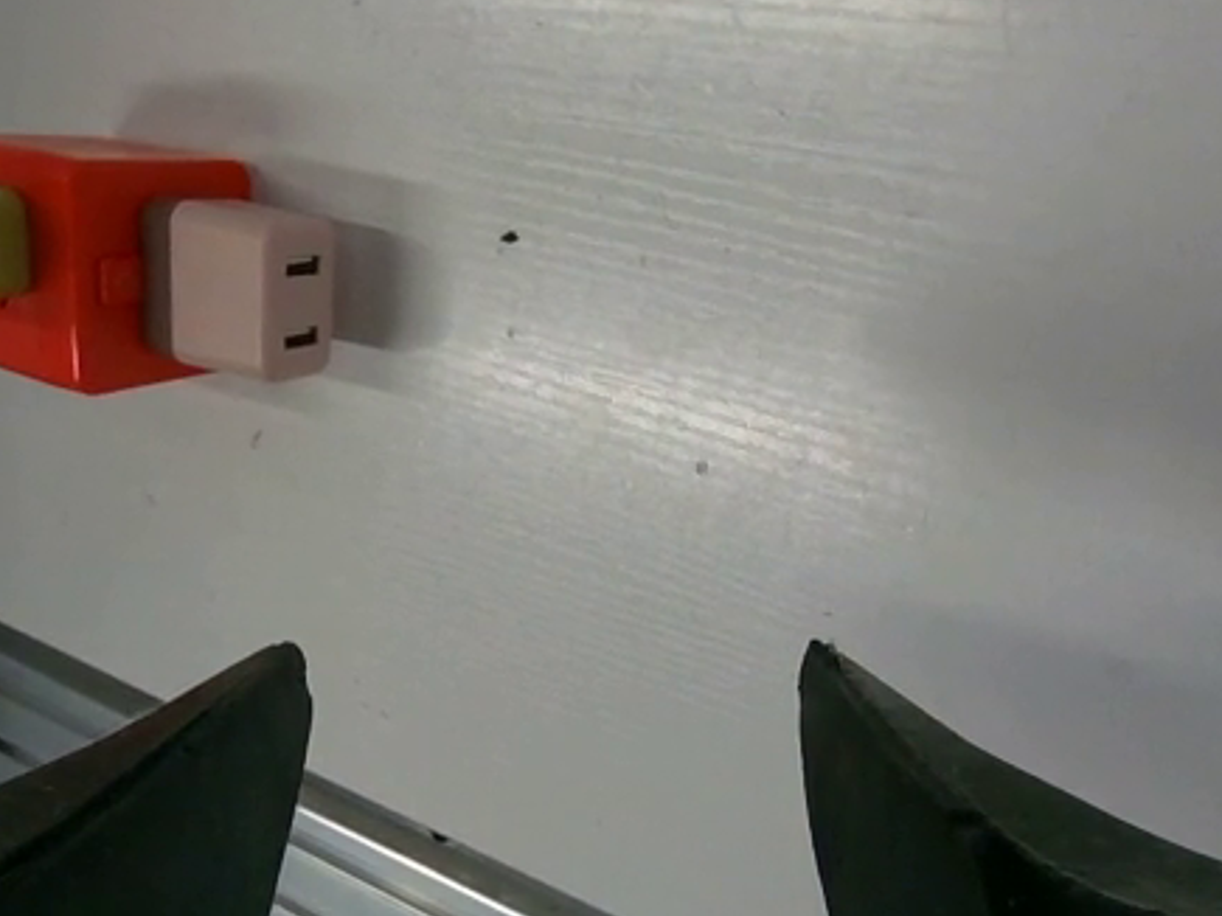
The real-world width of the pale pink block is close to 4.7cm.
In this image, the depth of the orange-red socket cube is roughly 27.3cm.
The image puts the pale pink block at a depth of 26.6cm.
